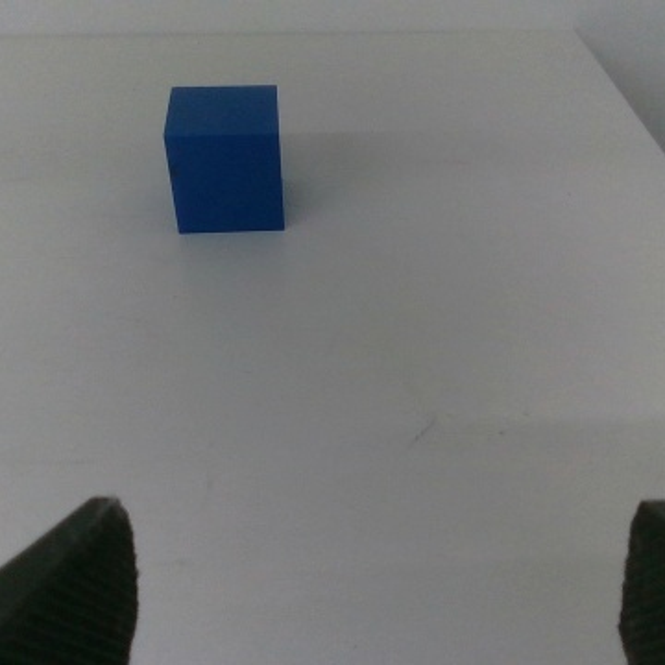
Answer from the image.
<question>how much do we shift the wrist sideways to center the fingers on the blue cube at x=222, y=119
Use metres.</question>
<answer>0.060 m left, approximately.</answer>
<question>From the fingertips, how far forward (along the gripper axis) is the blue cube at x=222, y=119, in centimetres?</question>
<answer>About 28.7 cm along the axis.</answer>
